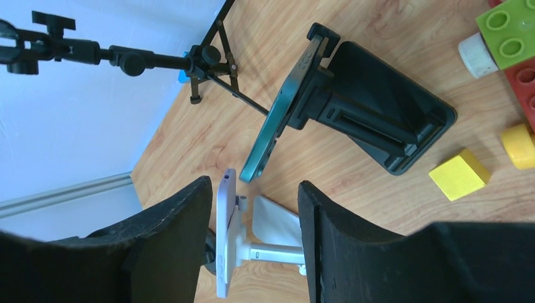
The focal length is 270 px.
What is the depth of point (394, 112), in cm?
22.1
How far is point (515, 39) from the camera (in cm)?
13.5
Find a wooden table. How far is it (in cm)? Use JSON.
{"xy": [378, 25], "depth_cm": 22.7}
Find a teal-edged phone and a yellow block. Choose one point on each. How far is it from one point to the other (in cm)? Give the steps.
Teal-edged phone: at (276, 123), depth ~ 15.2 cm
Yellow block: at (459, 175), depth ~ 18.4 cm
Difference in the image plane ~ 13.2 cm
Depth difference = 18.4 - 15.2 = 3.2 cm
Distance = sqrt(difference in the image plane**2 + depth difference**2) = sqrt(13.2**2 + 3.2**2) = 13.6 cm
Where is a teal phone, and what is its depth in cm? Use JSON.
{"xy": [282, 107], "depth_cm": 15.3}
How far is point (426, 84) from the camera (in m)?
0.21
